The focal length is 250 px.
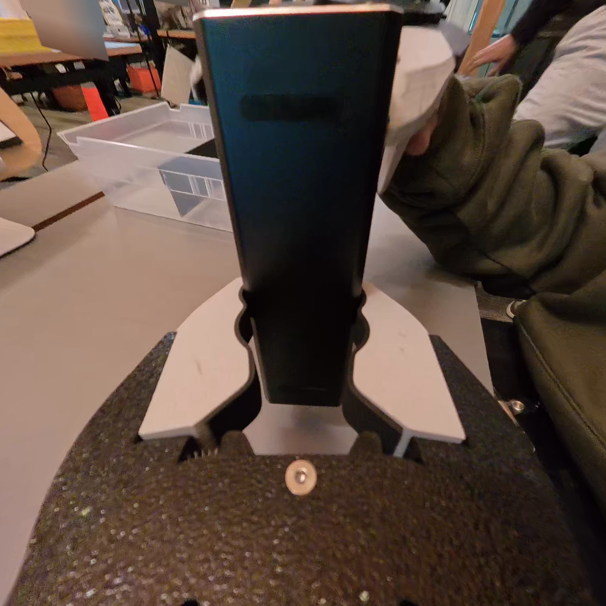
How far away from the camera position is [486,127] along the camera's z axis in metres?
0.183

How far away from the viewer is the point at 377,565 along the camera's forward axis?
0.039 meters

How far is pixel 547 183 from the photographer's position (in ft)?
0.725

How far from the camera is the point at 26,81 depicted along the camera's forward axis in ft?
4.073

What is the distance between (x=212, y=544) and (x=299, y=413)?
167 mm

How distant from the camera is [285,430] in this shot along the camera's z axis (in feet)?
0.632

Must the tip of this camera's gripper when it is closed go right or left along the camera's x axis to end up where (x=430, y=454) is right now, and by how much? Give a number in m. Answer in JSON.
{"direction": "right", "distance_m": 0.029}

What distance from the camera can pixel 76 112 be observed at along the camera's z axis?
3398mm

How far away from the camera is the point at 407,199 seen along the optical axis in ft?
0.742

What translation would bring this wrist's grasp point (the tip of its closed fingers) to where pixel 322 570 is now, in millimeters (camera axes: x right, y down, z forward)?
(3, 51, -104)

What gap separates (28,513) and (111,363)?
0.104 m

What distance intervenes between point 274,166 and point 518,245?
0.270 m

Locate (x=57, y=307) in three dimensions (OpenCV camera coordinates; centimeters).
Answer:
(-25.9, 0.5, 26.9)

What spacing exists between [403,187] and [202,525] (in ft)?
0.797

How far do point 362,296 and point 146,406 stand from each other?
0.086m

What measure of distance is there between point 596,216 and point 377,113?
0.277 m

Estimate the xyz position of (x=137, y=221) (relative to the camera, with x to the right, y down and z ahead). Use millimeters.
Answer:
(-250, -123, 384)

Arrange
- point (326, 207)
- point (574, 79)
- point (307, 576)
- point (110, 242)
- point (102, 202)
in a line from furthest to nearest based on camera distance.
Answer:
point (574, 79), point (102, 202), point (110, 242), point (326, 207), point (307, 576)

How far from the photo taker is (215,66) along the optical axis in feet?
0.203

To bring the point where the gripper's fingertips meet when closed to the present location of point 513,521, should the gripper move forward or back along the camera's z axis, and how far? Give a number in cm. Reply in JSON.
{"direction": "back", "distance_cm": 9.7}

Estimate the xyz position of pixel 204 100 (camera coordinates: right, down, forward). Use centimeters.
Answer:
(-110.2, -227.4, 286.0)

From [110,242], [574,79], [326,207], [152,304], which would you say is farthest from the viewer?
[574,79]

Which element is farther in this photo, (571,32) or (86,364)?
(571,32)

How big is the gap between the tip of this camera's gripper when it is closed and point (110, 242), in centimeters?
34.1

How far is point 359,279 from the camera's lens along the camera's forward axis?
0.100 meters

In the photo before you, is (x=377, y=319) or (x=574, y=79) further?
(x=574, y=79)

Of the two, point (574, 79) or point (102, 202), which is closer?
point (102, 202)
